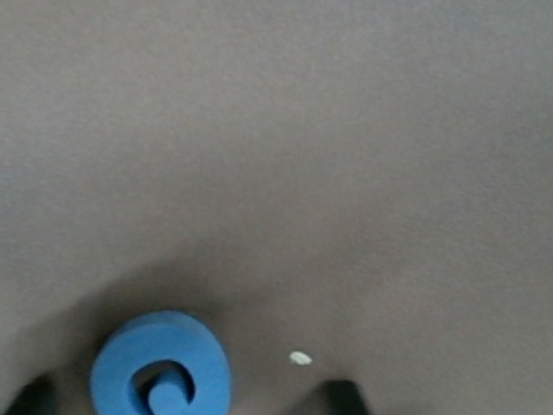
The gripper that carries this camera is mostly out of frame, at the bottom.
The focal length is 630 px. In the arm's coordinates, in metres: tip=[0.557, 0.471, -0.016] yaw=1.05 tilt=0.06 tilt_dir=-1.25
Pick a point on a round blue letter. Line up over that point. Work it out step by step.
Round blue letter: at (161, 381)
Going straight down, the gripper lands at: (190, 404)
Error right in the picture ~ -0.004 m
Error up in the picture ~ 0.017 m
Picture right, in the arm's axes = (cos(yaw), sin(yaw)) = (cos(1.05), sin(1.05)) = (0.498, 0.867)
Picture up, in the arm's axes = (-sin(yaw), cos(yaw)) = (-0.867, 0.498)
Move = error right * picture right + error up * picture up = -0.004 * (0.498, 0.867) + 0.017 * (-0.867, 0.498) = (-0.017, 0.005) m
Target = tip + move = (0.557, 0.471) + (-0.017, 0.005) = (0.540, 0.476) m
Distance to move = sqrt((-0.017)**2 + 0.005**2) = 0.018 m
Lined up to begin with (within 0.02 m)? 0.018 < 0.02, so yes
